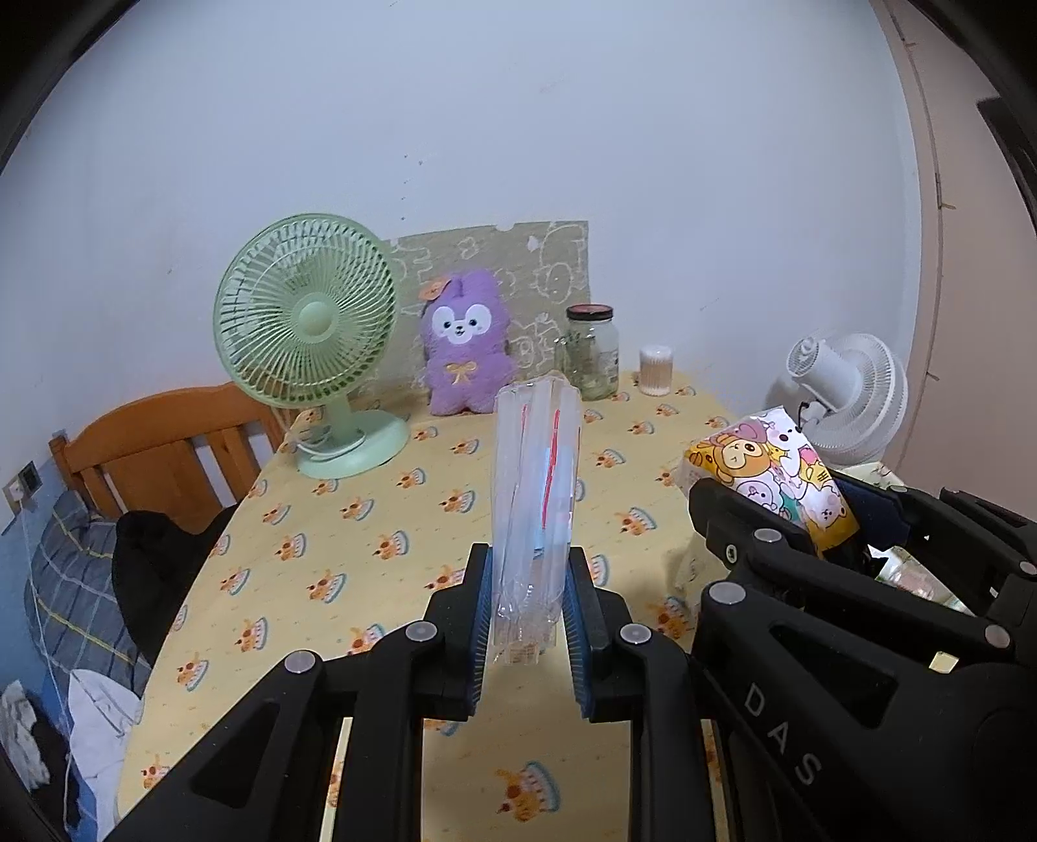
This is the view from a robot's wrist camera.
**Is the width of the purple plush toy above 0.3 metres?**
No

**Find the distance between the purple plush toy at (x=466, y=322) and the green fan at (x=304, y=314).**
~0.274 metres

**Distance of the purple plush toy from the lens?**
~0.573 metres

